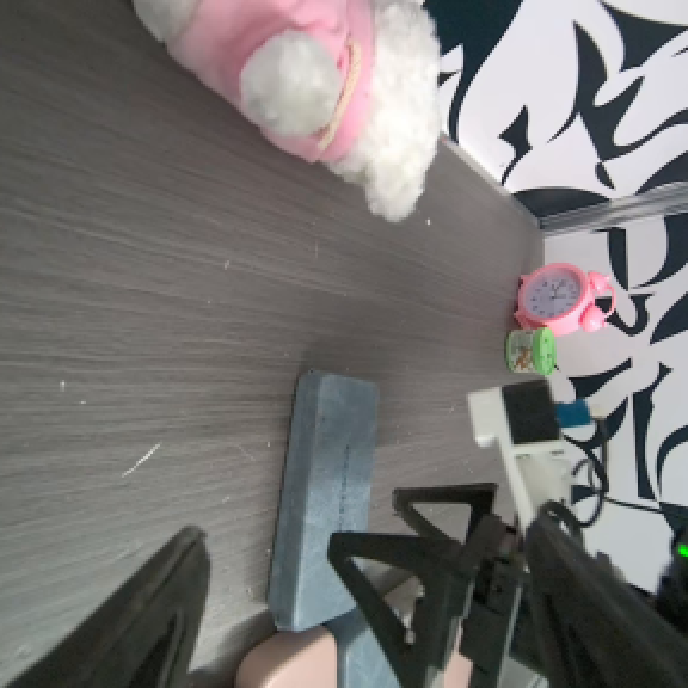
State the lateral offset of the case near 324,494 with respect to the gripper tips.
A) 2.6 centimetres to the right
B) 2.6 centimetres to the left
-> B
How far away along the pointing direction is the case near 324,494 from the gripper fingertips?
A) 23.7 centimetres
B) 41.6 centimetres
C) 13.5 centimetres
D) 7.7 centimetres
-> C
